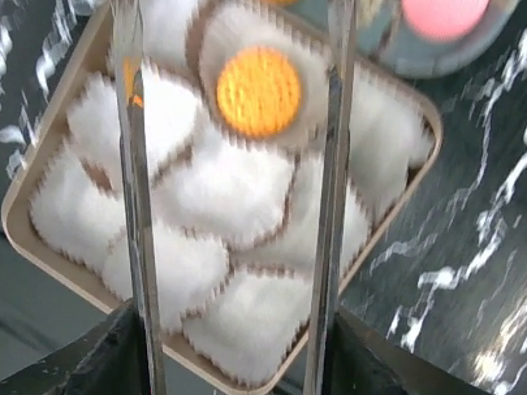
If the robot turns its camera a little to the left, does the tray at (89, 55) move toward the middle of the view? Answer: Yes.
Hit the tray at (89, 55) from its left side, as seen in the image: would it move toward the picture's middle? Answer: Yes.
